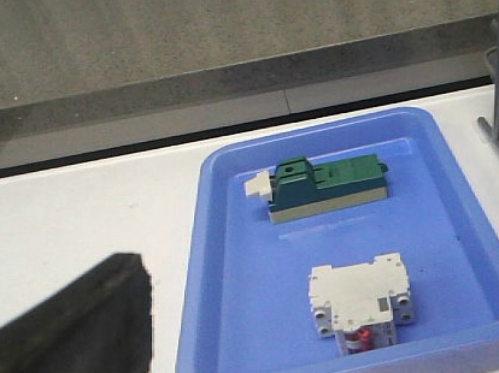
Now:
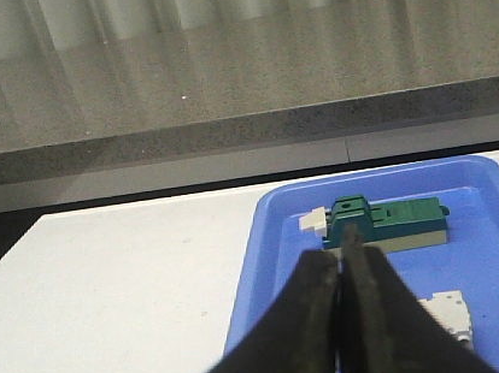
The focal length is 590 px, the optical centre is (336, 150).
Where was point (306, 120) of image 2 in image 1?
[244, 77]
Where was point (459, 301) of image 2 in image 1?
[399, 263]
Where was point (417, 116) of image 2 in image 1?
[354, 67]
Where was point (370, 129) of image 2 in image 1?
[309, 82]
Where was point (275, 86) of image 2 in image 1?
[209, 37]
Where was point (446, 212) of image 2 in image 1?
[385, 169]
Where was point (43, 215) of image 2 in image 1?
out of view
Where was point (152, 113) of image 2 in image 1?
[82, 73]
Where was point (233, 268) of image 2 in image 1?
[183, 234]
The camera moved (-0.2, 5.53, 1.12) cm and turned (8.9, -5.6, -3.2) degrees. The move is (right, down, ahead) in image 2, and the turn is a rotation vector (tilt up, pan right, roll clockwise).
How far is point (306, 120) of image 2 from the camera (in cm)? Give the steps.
In image 1: (244, 77)
Lens distortion: small
Without the rotation = (244, 77) rotated by (-8.9, 5.6, 3.2) degrees = (305, 166)
Shift in y = 166 − 120 = 46 px
Pixels from centre = 166 − 150 = 16 px
Depth = (focal length × move down − pixels from centre × move ahead) / shift = (590 × 5.53 − 16 × 1.12) / 46 = (3262.7 − 17.92) / 46 = 3244.78 / 46 = 70.5 cm
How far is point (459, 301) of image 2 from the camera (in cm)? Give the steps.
In image 1: (399, 263)
Lens distortion: small
Without the rotation = (399, 263) rotated by (-8.9, 5.6, 3.2) degrees = (453, 370)
Shift in y = 370 − 301 = 69 px
Pixels from centre = 370 − 150 = 220 px
Depth = (focal length × move down − pixels from centre × move ahead) / shift = (590 × 5.53 − 220 × 1.12) / 69 = (3262.7 − 246.4) / 69 = 3016.3 / 69 = 43.7 cm
